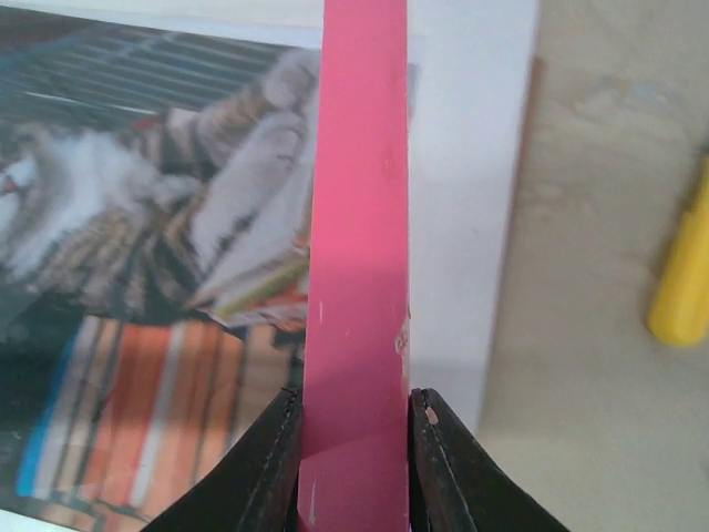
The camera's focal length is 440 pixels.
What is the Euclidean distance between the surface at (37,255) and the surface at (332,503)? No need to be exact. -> 21 cm
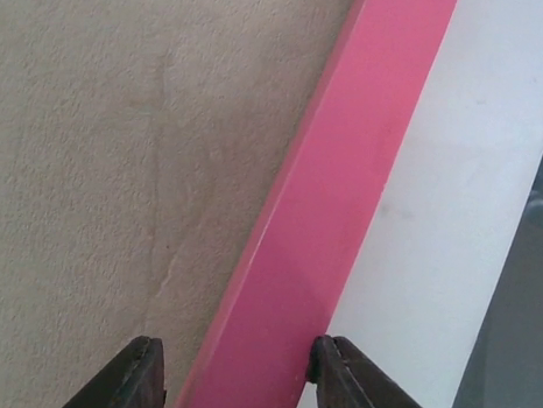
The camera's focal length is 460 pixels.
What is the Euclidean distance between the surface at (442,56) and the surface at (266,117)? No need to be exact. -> 5 cm
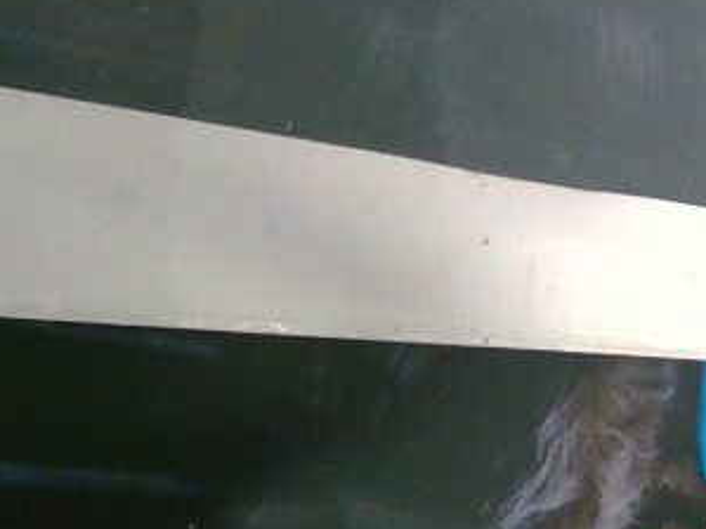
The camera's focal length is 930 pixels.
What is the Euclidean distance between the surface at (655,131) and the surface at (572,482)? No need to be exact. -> 6 cm
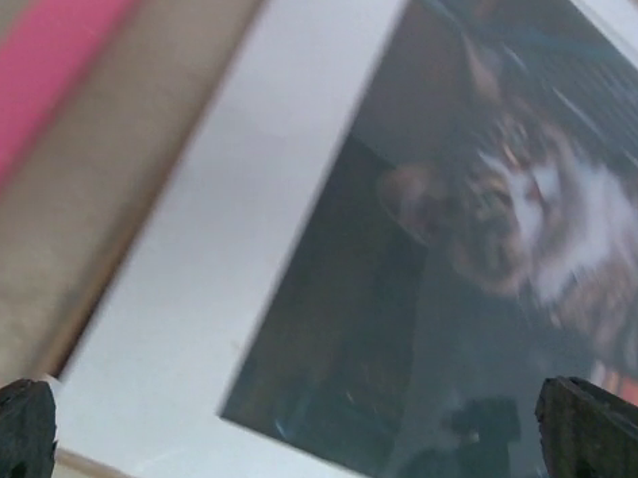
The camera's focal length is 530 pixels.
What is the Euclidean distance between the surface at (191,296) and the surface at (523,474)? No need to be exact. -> 17 cm
